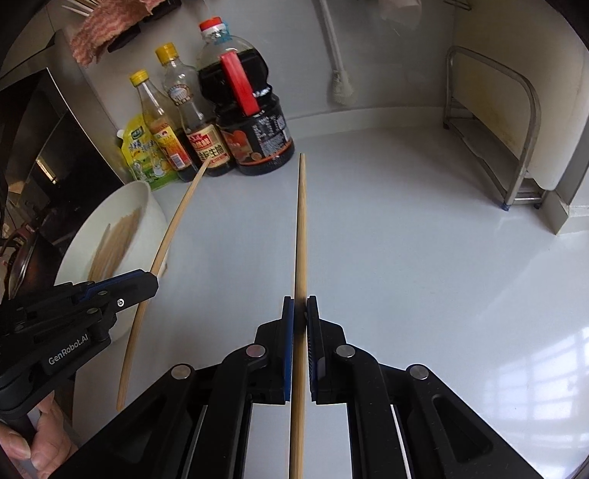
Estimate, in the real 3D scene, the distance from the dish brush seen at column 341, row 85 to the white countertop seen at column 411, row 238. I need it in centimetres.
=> I'd say 26.4 cm.
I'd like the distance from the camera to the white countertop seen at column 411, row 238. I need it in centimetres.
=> Close to 22.8 cm.
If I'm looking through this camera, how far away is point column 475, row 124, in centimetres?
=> Somewhere near 28.8 cm.
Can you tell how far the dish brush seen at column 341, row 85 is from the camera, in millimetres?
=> Its depth is about 314 mm.
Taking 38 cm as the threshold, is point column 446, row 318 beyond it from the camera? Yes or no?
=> No.
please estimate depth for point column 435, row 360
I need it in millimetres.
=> Approximately 152 mm.
